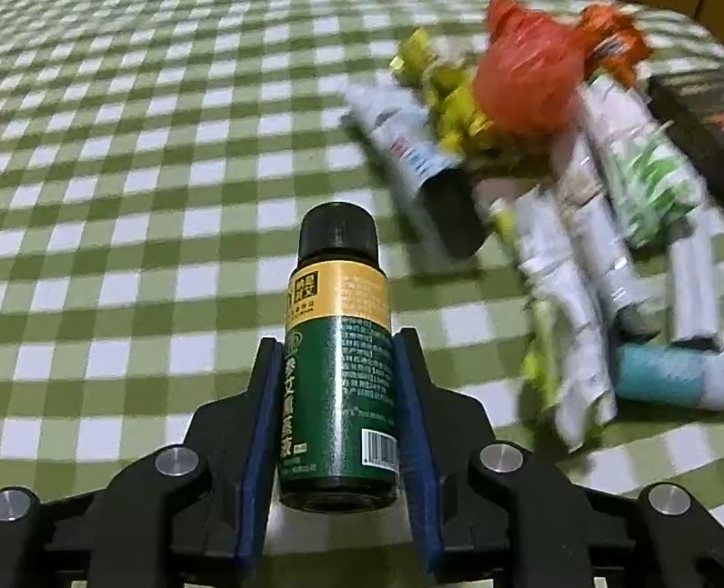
How far is point (467, 91) from me, looking through this camera? A rough figure will do. Write numbers in words.
Two hundred eight millimetres.
how far is it point (299, 482) to point (378, 196)
A rough figure will do. Write numbers in words.
One hundred thirty-two millimetres.
Where along the depth axis is point (378, 196), counting from the camera? A rough figure will do. Write numbers in words.
Two hundred five millimetres.
what is distance of point (330, 41) to the camera
A rough figure will do. Write numbers in words.
Two hundred seventy-five millimetres.
Say which is more distant from the camera: point (689, 9) or point (299, 482).
Point (689, 9).
Judging from the image, how far is point (637, 409) from point (330, 41)? A rough figure will do. Write numbers in words.
Two hundred thirty-two millimetres.
